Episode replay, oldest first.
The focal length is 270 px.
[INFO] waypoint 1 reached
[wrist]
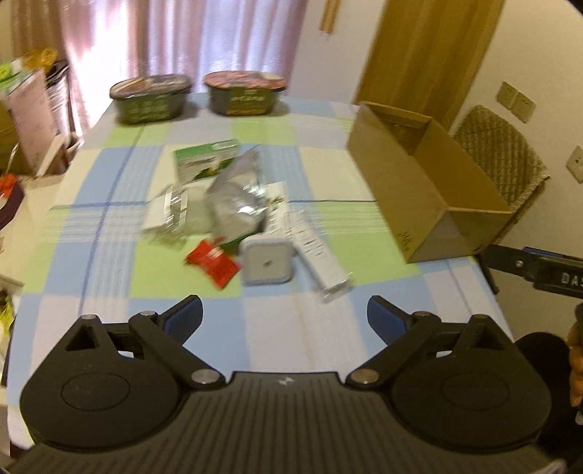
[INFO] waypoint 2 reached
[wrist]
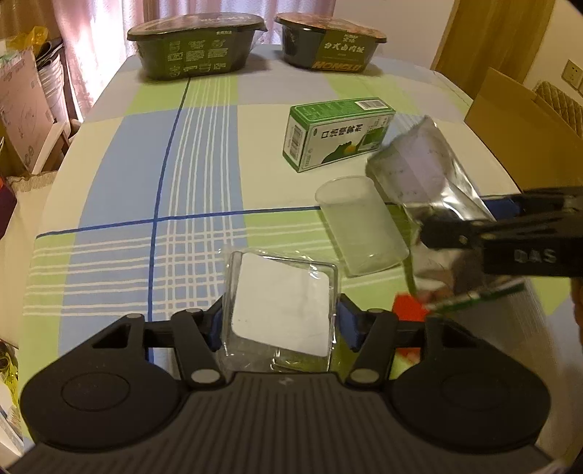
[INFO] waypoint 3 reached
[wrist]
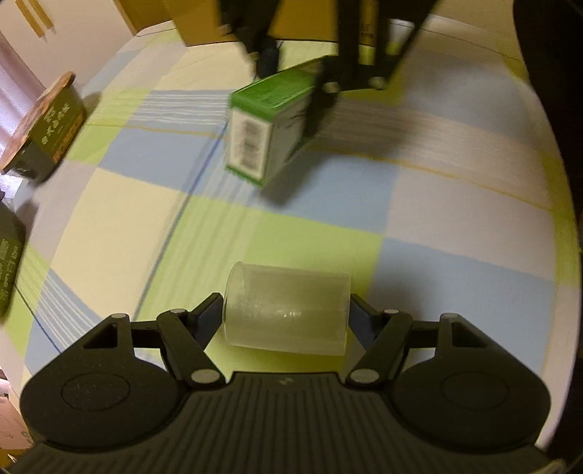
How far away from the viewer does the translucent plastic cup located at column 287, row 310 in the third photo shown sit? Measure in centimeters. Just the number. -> 13.9
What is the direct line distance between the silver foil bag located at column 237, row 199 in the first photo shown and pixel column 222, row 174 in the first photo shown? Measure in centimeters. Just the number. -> 6.8
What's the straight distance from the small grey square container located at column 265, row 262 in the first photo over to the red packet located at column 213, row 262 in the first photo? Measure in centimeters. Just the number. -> 7.0
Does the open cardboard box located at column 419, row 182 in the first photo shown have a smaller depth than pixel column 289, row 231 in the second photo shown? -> no
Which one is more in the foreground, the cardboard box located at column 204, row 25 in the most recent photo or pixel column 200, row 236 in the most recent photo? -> pixel column 200, row 236 in the most recent photo
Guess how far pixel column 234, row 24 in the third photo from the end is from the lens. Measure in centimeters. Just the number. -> 117.1
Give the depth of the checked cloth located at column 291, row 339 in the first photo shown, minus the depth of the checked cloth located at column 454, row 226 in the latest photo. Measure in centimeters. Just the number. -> 13.0
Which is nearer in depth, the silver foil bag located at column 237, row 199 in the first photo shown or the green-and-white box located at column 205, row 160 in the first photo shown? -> silver foil bag
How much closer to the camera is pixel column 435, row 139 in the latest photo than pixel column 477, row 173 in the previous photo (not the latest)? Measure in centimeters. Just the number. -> 9.4
